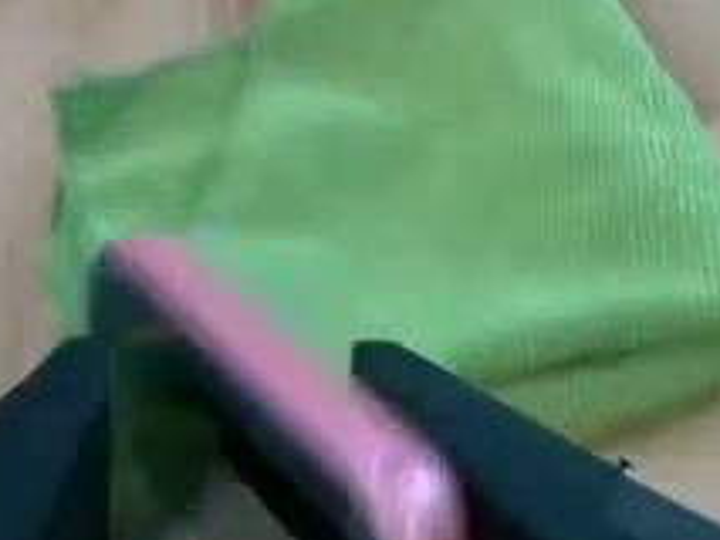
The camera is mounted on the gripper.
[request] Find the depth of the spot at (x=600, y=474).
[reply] ~3.2 inches
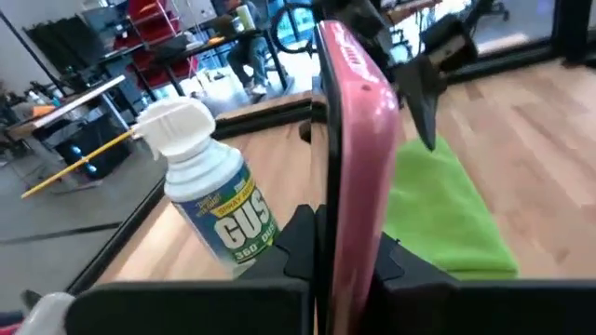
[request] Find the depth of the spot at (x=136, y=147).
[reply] ~149.6 inches
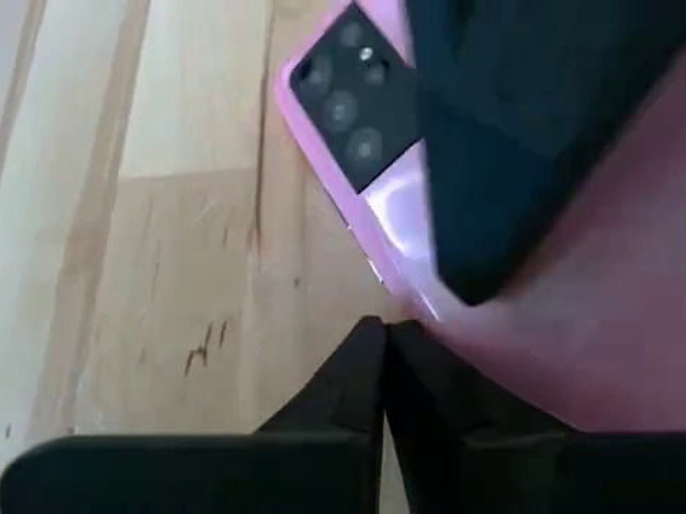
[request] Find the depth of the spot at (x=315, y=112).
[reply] ~4.4 inches
